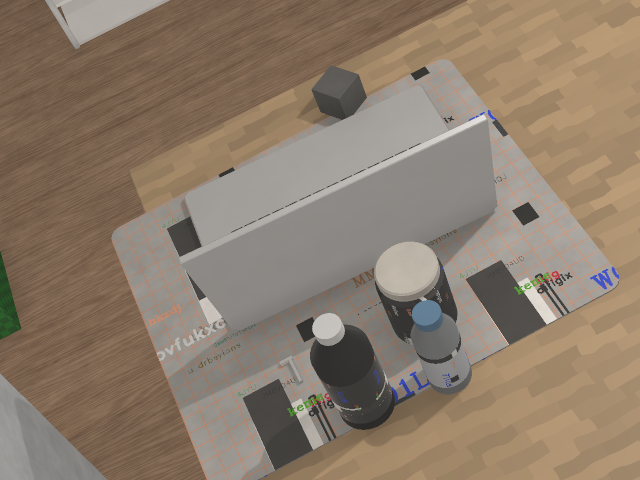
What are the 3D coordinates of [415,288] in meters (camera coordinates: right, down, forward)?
(0.100, 0.051, 1.203)

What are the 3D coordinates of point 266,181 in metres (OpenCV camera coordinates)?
(-0.069, -0.075, 1.478)

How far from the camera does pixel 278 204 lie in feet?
4.757

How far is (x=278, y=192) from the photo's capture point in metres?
1.462

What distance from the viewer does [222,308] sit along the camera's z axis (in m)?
1.296

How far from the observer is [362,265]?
1348 mm

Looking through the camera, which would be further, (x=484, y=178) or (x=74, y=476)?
(x=74, y=476)

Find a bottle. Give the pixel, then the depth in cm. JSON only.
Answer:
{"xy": [351, 373], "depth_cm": 115.3}

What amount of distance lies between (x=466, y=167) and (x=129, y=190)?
176.9 centimetres

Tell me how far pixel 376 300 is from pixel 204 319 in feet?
0.702

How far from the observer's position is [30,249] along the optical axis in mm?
2865

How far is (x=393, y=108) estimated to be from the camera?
149.1 cm

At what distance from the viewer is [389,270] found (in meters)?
1.226

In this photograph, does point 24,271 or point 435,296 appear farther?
point 24,271

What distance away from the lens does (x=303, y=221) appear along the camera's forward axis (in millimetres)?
1196

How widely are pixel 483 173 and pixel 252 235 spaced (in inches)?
10.82

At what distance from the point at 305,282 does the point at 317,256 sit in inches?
2.23

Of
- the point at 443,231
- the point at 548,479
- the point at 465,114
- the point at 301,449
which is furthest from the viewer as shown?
the point at 465,114
